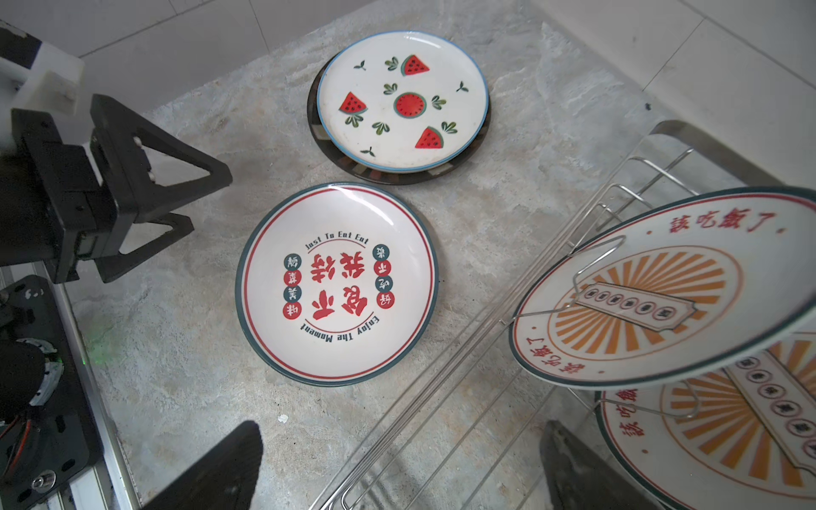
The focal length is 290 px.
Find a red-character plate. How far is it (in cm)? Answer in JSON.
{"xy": [335, 282], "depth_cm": 29.8}
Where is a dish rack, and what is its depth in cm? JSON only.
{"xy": [446, 452], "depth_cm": 25.4}
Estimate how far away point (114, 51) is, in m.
0.369
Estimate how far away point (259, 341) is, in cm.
26.4
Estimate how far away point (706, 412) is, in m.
0.192
